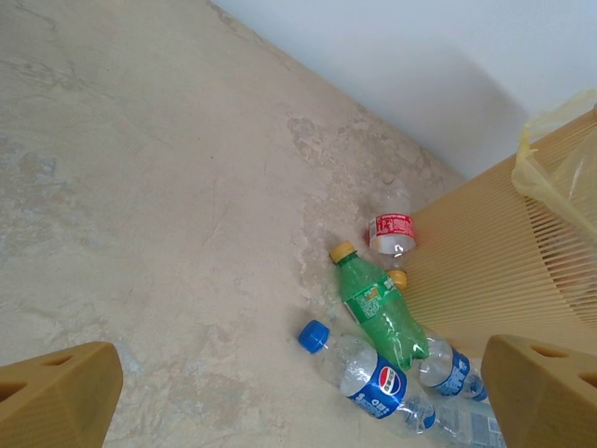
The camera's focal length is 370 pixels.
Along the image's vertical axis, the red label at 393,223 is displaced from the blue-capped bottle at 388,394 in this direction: up.
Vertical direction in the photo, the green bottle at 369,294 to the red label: up.
